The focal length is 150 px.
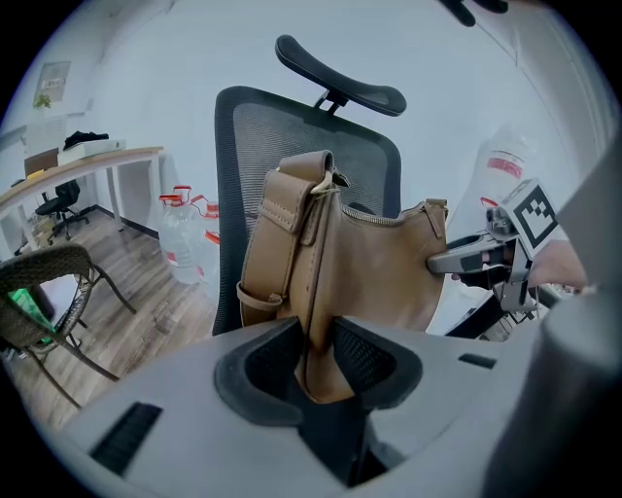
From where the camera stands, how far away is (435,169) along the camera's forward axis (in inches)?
20.54

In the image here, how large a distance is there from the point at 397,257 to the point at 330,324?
114 mm

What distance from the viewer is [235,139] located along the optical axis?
0.23 meters

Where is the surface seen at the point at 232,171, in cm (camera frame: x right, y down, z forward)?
(-13.5, -12.9, 21.5)

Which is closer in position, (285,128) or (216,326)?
(216,326)

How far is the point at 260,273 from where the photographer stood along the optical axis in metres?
0.11

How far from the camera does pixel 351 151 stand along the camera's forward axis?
0.36 metres

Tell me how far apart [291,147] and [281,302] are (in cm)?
32.0

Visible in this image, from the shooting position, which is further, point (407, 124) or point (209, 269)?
point (407, 124)

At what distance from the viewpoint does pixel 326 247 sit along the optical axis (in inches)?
4.19

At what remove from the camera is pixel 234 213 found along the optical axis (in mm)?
207

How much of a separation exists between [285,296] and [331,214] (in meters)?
0.07

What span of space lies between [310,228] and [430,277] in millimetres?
188

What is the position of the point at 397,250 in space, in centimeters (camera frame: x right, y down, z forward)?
(10.2, 0.4, 16.2)

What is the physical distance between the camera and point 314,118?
12.55 inches

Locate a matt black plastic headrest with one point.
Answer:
(340,80)

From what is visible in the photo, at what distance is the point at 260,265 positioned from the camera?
0.11m

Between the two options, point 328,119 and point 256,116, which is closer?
point 256,116
